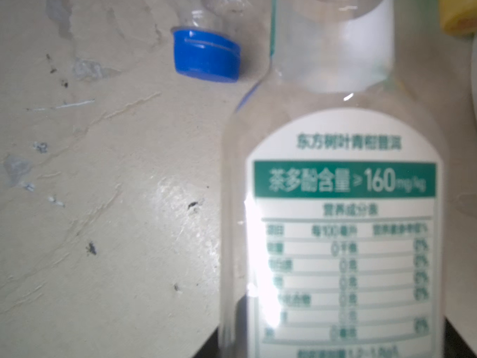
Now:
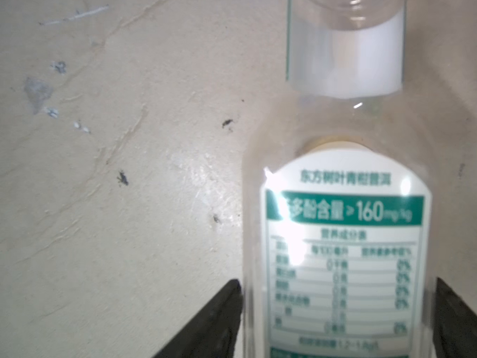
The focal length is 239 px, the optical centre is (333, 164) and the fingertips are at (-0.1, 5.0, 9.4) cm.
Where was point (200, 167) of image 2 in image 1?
[164, 242]
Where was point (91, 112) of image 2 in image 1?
[67, 188]
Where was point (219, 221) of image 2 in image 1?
[179, 289]
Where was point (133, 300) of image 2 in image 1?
out of view
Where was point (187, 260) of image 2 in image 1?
[146, 325]
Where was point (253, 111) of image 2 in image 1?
[216, 196]
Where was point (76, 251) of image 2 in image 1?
[36, 315]
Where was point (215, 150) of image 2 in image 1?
[180, 227]
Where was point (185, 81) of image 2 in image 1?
[158, 167]
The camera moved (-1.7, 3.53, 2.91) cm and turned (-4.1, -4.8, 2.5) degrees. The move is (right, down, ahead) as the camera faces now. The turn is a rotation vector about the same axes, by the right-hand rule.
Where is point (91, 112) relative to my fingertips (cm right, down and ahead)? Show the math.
Same point in image 1: (67, 188)
Lens distortion: small
Corrected for the turn = (67, 188) rotated by (4.1, 4.8, -2.5) degrees = (110, 180)
Shift in y = 180 - 112 = 68 px
Pixels from centre = 180 - 164 = 16 px
Depth = (focal length · move down - pixels from centre · move ahead) / shift = (239 · 3.53 - 16 · 2.91) / 68 = (843.67 - 46.56) / 68 = 797.11 / 68 = 11.7 cm
Right of the camera ≈ -12.0 cm
Down from the camera ≈ -2.4 cm
Offset = (right, down, depth) - fingertips = (-12.0, -2.4, 11.7) - (-0.1, 5.0, 9.4) = (-11.9, -7.4, 2.3) cm
Would closing now pinch that exact spot? no
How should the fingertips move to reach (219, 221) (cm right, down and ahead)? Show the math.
Same point in image 1: (179, 289)
Lens distortion: small, but non-square pixels can throw off triangulation
Depth ≈ 12.6 cm
Right of the camera ≈ -6.0 cm
Down from the camera ≈ 2.8 cm
Offset = (right, down, depth) - fingertips = (-6.0, 2.8, 12.6) - (-0.1, 5.0, 9.4) = (-5.9, -2.2, 3.2) cm
Would closing now pinch that exact spot? no
